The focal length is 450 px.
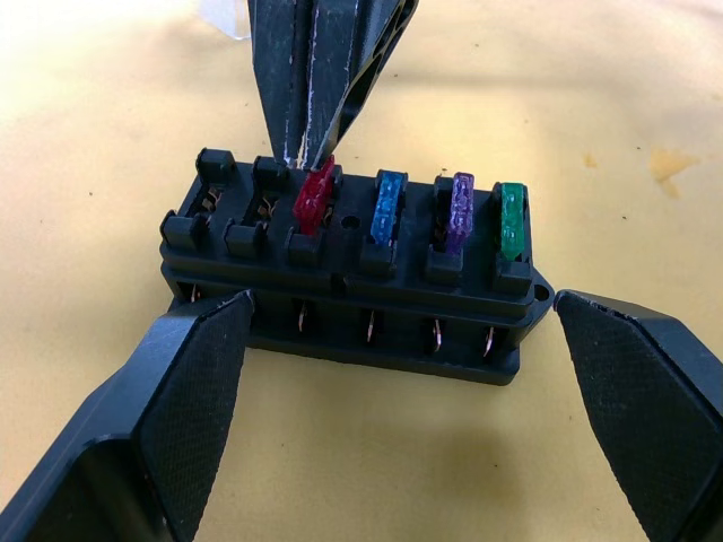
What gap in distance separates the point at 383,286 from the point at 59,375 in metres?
0.09

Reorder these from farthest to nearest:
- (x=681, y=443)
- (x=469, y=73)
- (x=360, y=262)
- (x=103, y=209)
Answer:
(x=469, y=73)
(x=103, y=209)
(x=360, y=262)
(x=681, y=443)

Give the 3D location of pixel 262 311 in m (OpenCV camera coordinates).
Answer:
(-0.027, 0.011, 0.122)

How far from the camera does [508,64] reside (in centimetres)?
21.2

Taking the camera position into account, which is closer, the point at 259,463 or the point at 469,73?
the point at 259,463

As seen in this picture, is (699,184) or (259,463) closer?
(259,463)

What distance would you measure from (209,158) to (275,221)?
23 mm

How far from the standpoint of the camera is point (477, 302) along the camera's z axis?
0.11 meters

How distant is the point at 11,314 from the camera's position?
0.420ft

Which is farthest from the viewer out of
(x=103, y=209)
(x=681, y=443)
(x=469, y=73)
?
(x=469, y=73)

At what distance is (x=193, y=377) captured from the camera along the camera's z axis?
0.07 meters

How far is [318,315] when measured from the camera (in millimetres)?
122

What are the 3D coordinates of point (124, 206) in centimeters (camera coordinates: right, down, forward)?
(-8.2, -2.3, 15.3)

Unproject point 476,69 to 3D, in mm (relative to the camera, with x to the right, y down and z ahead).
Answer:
(54, -95, 208)

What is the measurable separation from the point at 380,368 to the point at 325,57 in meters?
0.08

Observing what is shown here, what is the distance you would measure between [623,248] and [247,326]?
0.418 feet

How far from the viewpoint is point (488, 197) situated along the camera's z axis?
0.12 m

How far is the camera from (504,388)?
124mm

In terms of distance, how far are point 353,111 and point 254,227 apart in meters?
0.04

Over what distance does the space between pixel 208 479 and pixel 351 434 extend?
0.05 meters

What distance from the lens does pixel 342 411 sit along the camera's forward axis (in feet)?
0.39

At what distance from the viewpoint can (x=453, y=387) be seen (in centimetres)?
12.4

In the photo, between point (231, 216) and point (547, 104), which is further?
point (547, 104)
